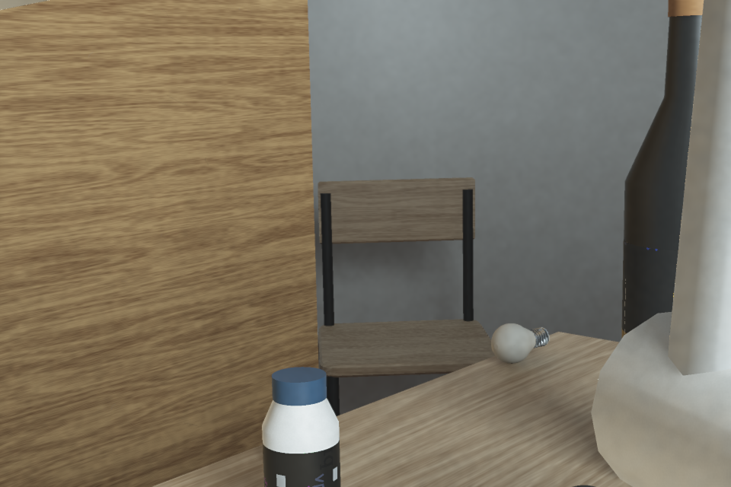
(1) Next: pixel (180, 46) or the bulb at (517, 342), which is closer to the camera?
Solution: the bulb at (517, 342)
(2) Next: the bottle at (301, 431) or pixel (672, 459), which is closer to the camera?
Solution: pixel (672, 459)
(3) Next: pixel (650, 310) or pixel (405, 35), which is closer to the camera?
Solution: pixel (650, 310)
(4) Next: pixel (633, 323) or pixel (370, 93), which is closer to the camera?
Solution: pixel (633, 323)
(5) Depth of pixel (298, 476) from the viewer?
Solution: 22.5 inches
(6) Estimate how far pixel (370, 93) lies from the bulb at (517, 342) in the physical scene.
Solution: 99.2 inches
